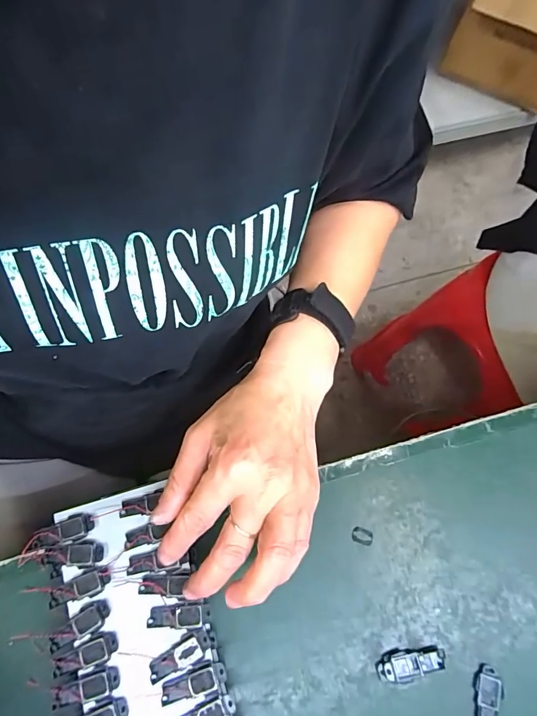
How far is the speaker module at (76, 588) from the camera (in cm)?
26.0
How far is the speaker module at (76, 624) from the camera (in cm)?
25.2
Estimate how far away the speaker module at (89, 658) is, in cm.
24.7
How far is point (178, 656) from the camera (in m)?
0.25
